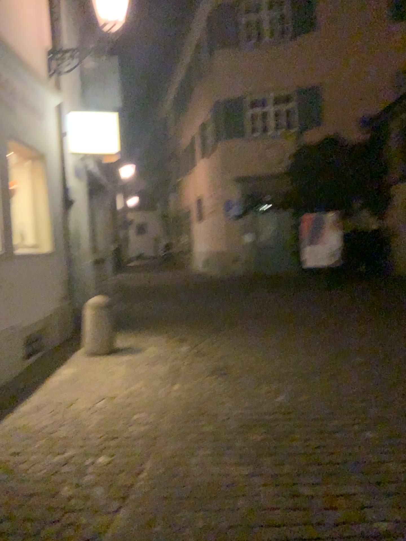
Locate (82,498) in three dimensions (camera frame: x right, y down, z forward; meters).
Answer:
(-0.66, 1.30, 2.50)

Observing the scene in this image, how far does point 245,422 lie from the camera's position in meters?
3.49

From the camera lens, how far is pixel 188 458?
2936 millimetres

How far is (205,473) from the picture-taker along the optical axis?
2.75 meters

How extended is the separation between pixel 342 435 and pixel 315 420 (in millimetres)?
291

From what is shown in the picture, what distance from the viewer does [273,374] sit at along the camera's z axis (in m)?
4.71

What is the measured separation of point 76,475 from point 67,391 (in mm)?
1642

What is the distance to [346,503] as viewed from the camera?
2.44m

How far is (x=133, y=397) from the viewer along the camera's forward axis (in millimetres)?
4098

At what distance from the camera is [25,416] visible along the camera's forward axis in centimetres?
369

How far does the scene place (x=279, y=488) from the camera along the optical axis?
259 centimetres

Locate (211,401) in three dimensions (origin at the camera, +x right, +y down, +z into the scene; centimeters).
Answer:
(8, 120, 396)

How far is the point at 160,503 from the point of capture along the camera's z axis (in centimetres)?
245

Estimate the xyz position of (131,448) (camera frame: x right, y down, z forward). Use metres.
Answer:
(-0.49, 1.26, 3.09)
